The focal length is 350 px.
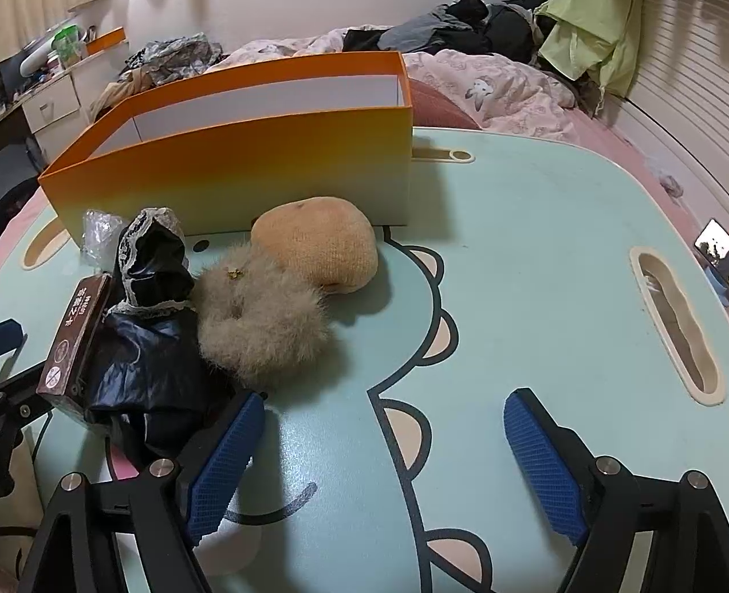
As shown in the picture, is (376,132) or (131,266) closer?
(131,266)

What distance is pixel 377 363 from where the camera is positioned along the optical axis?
5.21 inches

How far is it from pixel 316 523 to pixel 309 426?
0.035 meters

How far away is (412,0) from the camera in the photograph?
988 millimetres

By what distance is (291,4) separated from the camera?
100.7 centimetres

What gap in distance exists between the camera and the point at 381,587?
7.9 cm

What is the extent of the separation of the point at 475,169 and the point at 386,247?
4.15 inches

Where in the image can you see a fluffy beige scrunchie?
[263,323]

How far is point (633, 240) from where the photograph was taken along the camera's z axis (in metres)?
0.178

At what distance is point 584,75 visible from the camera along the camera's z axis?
767 mm

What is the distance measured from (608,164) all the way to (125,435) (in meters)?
0.370

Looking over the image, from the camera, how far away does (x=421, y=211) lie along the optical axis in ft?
0.635

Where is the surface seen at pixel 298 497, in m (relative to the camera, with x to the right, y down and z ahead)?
(-0.022, 0.065, 0.100)

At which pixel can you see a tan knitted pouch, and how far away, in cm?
[320, 243], 13.2 cm

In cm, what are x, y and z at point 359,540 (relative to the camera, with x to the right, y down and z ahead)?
(-0.2, 7.5, 9.0)

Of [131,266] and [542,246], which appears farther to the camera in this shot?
[542,246]

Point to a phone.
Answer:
(727, 260)

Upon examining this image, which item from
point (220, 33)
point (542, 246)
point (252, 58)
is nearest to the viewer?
point (542, 246)

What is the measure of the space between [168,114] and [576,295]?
0.331 m

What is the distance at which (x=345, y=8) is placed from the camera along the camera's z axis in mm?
1024
